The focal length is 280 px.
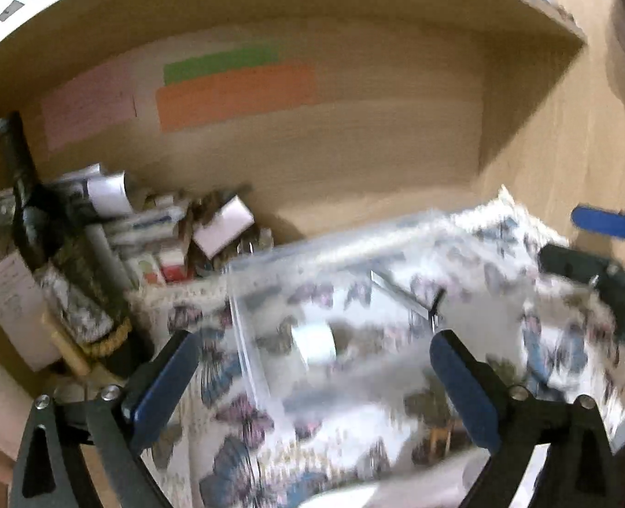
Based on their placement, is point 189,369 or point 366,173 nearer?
point 189,369

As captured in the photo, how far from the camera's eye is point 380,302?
0.31 m

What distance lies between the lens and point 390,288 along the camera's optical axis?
0.33 metres

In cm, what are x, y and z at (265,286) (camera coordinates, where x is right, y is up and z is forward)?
(-5.7, -3.9, 34.0)

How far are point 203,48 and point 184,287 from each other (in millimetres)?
292

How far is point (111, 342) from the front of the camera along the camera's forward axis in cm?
21.6

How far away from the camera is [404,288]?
0.33 metres

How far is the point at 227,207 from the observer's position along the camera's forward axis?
1.031 ft

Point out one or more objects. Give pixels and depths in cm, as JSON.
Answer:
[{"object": "white block", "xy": [315, 342], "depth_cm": 23.3}]

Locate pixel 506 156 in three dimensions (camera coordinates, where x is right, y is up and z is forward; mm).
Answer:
(337, 170, 385)

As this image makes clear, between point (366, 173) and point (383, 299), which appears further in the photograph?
point (366, 173)

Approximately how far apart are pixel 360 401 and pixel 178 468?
0.17m

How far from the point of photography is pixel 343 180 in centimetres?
41.4

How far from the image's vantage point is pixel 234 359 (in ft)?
0.85

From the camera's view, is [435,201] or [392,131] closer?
[392,131]

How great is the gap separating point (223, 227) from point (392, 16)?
0.38 meters

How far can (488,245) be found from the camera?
37.7 centimetres

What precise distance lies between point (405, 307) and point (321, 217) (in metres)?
0.20
